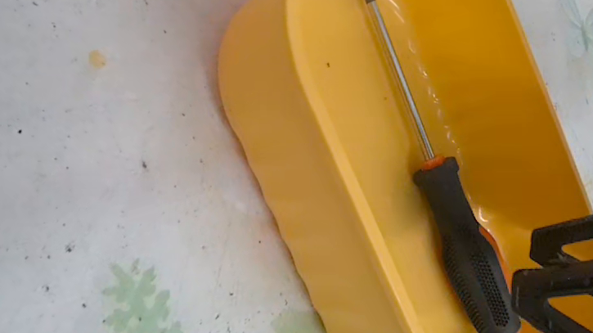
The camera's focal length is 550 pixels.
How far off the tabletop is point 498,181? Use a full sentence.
Measured up from the tabletop, point 498,181 is at 2.2 centimeters.
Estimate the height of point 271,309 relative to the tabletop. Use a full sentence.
Point 271,309 is 0.0 centimeters above the tabletop.
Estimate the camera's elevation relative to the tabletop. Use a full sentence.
The camera is 19.6 centimeters above the tabletop.
